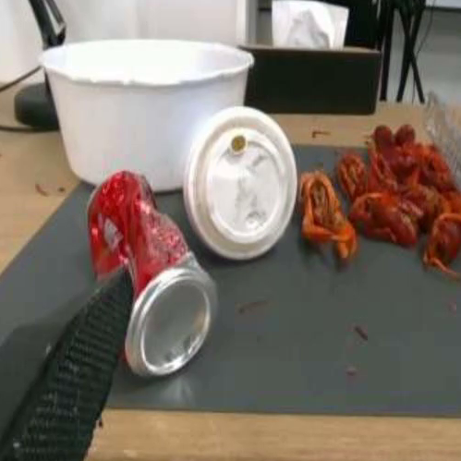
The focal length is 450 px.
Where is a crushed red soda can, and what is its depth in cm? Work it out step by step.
Location: (132, 237)
Opposite edges: (118, 172), (185, 364)
Span in pixels = √((185 − 118)² + (364 − 172)²) = 203 px
Physical span ≈ 12.5 cm
Depth = focal length × physical span / span in pixels = 450 × 12.5 / 203 = 27.7 cm
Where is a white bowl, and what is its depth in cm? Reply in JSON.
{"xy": [132, 99], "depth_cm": 40.5}
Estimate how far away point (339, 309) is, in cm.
32.0
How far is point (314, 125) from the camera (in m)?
0.689
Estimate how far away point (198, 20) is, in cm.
75.1
